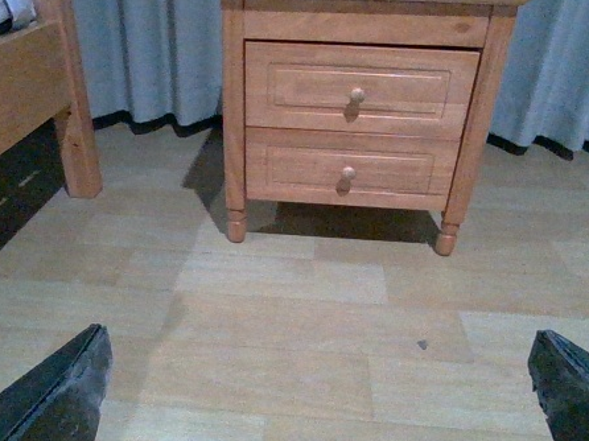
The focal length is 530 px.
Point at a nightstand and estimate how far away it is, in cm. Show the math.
Location: (365, 67)
Opposite edges: (224, 93), (491, 111)
Span in the image = sqrt((491 - 224)^2 + (111 - 93)^2) = 268 px
True span ≈ 43.6 cm
Distance = focal length * true span / span in the image = 530 * 43.6 / 268 = 86.2 cm
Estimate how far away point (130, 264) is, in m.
1.012
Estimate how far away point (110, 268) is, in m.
0.999
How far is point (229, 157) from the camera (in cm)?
94.1
